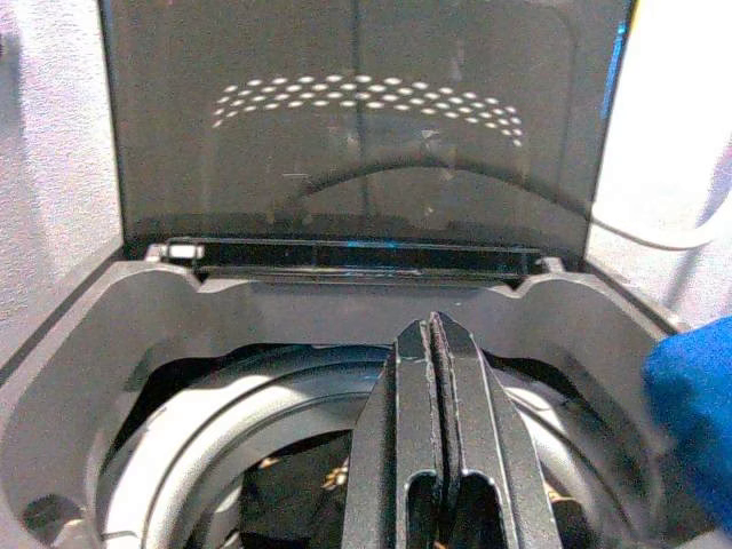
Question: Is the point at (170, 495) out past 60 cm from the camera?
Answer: no

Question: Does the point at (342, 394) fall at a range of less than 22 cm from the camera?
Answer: no

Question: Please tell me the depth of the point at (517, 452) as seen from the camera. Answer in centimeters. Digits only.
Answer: 7.2

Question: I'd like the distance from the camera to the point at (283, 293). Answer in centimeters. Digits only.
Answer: 41.3

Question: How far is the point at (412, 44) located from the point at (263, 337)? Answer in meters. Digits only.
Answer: 0.282

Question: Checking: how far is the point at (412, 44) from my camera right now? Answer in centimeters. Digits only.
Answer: 37.1

